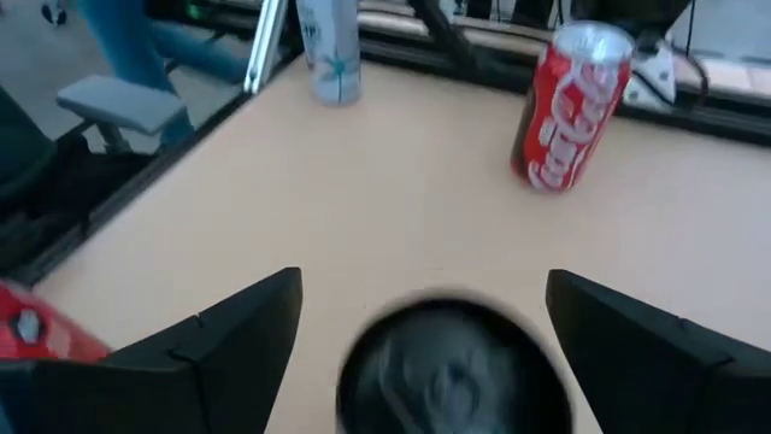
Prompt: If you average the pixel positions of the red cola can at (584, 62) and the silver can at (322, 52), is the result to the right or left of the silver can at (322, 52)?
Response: right

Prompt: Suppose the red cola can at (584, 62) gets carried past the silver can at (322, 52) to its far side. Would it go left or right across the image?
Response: left

